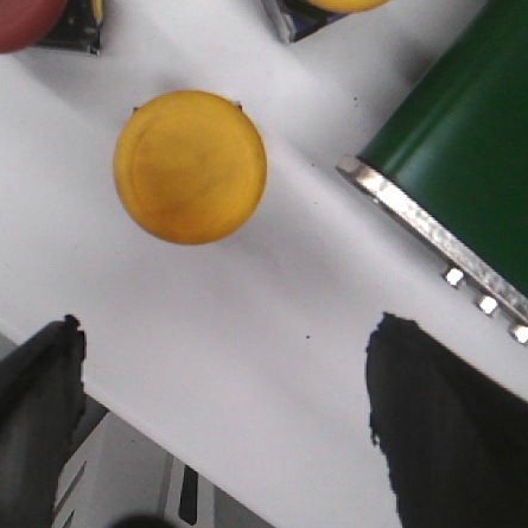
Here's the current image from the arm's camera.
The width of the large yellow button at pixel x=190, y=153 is 4 cm.
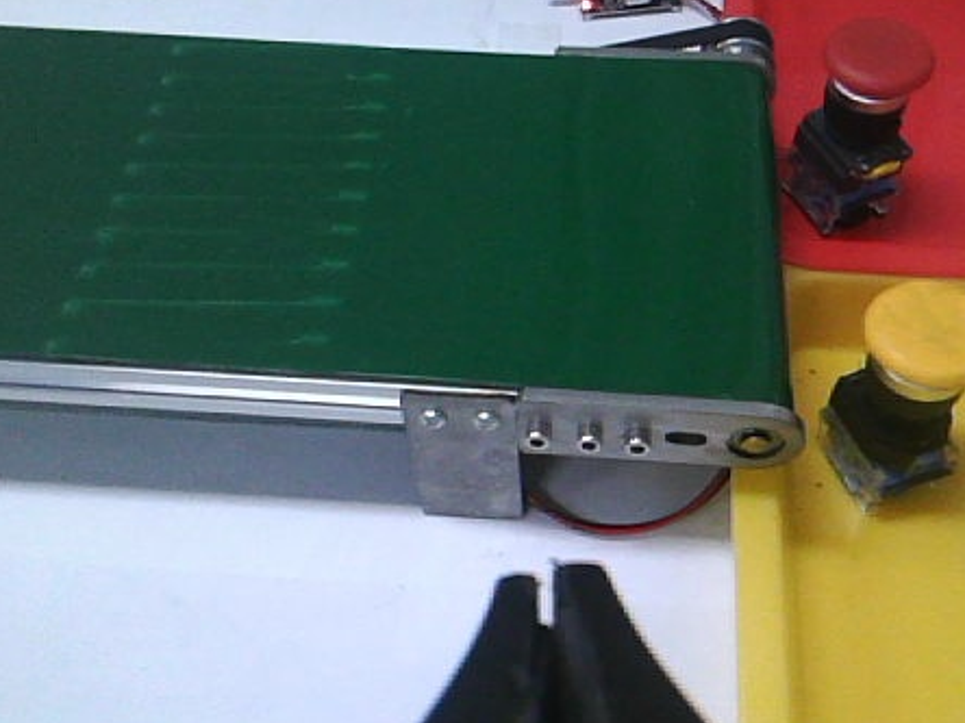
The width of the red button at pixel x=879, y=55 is 4 cm.
